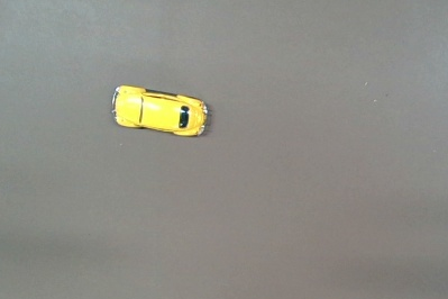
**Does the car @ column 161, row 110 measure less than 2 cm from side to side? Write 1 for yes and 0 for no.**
0

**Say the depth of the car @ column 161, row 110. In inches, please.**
That's 19.6 in.

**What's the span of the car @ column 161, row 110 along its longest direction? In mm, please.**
About 110 mm, I think.

